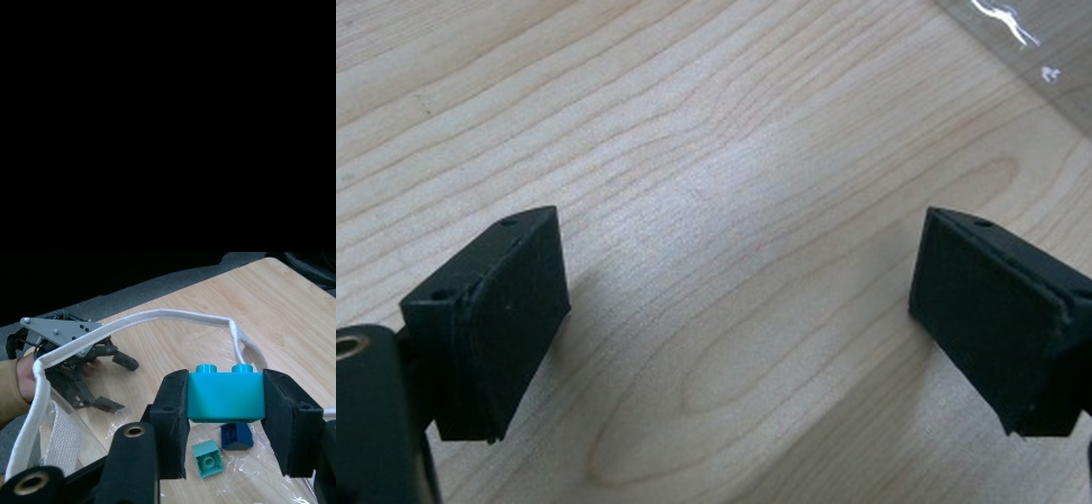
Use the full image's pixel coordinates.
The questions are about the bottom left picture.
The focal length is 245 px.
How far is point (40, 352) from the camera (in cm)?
29.8
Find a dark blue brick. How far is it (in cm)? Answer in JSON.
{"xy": [236, 435], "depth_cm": 31.7}
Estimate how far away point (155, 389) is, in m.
0.391
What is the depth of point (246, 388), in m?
0.091
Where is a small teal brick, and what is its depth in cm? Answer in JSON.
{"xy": [208, 457], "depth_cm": 30.5}
